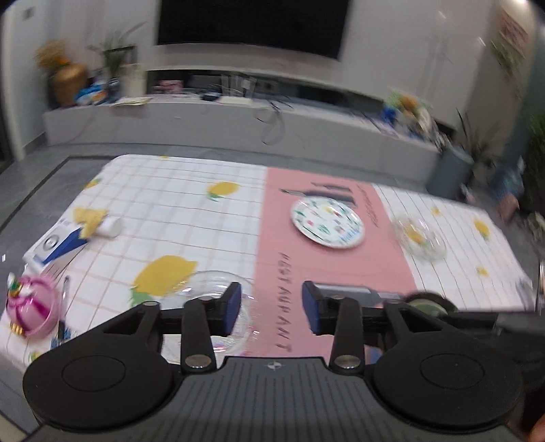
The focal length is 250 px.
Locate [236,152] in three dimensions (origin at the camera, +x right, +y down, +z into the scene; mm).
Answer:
(-229, -466, 1515)

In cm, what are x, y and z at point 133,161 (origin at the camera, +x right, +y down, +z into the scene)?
(-35.4, -16.8, 56.0)

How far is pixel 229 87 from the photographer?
1.437 meters

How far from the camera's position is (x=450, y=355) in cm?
5.2

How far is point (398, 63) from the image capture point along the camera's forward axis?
51.40 inches

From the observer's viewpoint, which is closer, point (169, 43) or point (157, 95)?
point (169, 43)

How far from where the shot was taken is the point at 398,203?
23.32 inches

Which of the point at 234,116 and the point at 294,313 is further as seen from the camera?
the point at 234,116

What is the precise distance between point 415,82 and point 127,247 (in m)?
1.925

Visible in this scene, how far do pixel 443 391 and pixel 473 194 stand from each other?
2513 mm

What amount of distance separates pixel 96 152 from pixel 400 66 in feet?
7.031

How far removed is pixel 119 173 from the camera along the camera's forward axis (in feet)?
1.677

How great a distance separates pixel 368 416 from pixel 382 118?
1908 millimetres

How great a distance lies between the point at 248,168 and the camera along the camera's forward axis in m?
0.595

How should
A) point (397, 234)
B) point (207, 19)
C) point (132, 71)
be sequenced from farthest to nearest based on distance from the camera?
point (132, 71) → point (207, 19) → point (397, 234)

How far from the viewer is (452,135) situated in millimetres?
1603

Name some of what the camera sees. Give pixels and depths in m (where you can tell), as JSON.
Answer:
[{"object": "clear glass bowl", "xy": [420, 238]}, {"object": "patterned white plate", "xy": [327, 223], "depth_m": 0.479}, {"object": "white cup", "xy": [111, 226], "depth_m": 0.358}, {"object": "pink round ornament", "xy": [32, 306]}, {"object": "pink placemat", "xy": [283, 245], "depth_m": 0.422}, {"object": "lemon-print checked cloth", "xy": [177, 218], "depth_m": 0.433}]

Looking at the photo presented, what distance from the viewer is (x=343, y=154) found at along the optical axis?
5.043 ft
